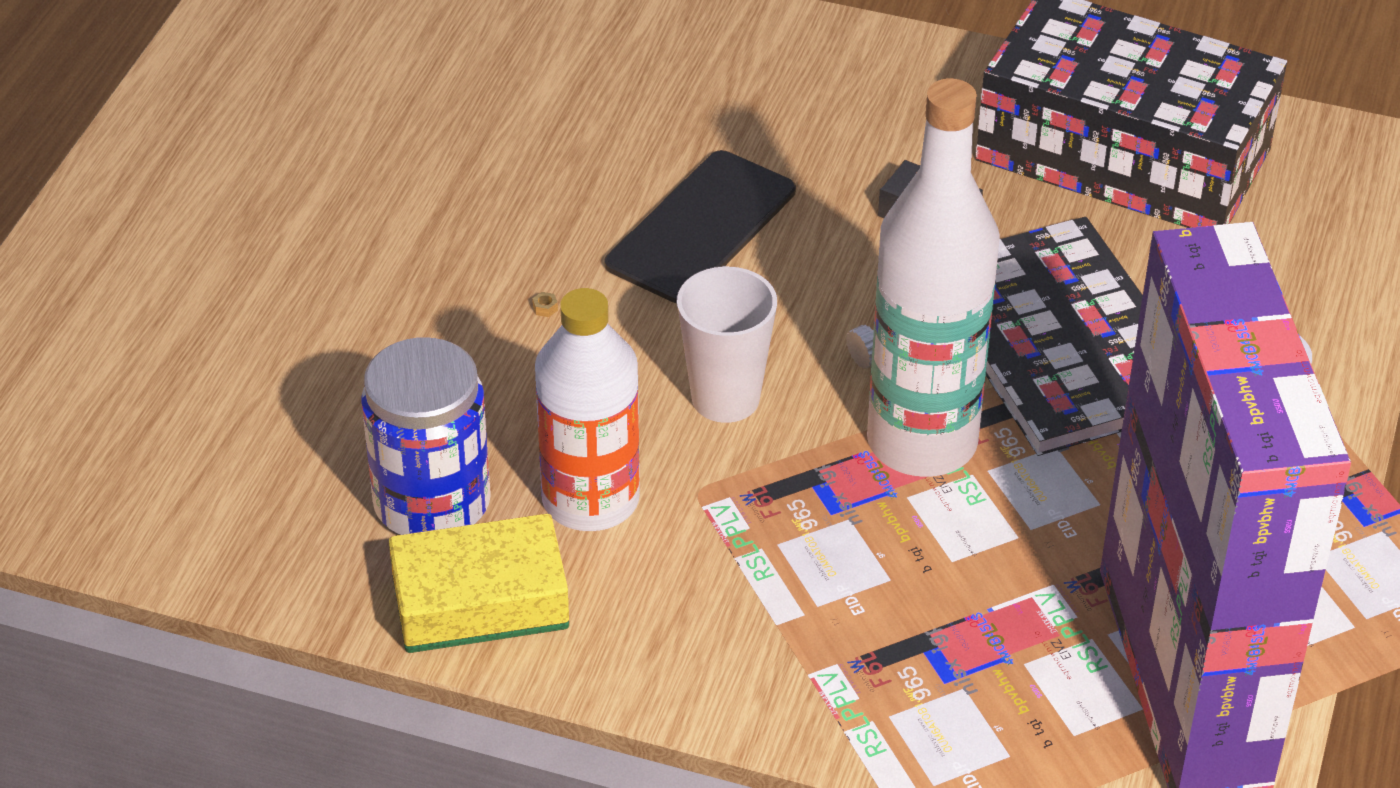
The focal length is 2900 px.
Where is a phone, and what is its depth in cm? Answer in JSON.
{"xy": [700, 224], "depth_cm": 212.1}
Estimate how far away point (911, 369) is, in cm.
188.8
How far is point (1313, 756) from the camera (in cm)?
179.2
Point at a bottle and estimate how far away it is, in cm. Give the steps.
Location: (934, 301)
Edge pixels: (877, 273), (994, 281)
Size in pixels = sqrt((994 - 877)^2 + (281 - 273)^2) = 117 px
True size: about 7.4 cm
Distance = focal length * true size / size in pixels = 2900 * 7.4 / 117 = 183.4 cm
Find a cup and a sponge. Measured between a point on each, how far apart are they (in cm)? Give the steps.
Cup: at (726, 339), depth: about 192.1 cm
Sponge: at (479, 583), depth: about 183.7 cm
Gap across the image: about 22.1 cm
Depth gap = 192.1 - 183.7 = 8.4 cm
Distance = sqrt(gap across the image^2 + depth gap^2) = sqrt(22.1^2 + 8.4^2) = 23.6 cm
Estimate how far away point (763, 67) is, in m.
2.261
